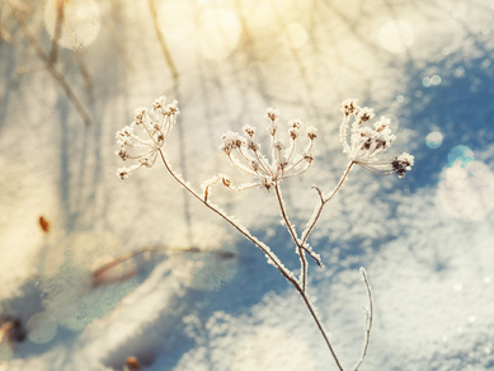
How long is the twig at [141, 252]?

around 4.1 in

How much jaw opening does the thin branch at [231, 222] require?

around 0.1 in

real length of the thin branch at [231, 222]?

around 3.9 in

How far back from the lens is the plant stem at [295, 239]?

around 11.6 in

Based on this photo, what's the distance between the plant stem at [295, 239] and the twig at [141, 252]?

around 6.9 in

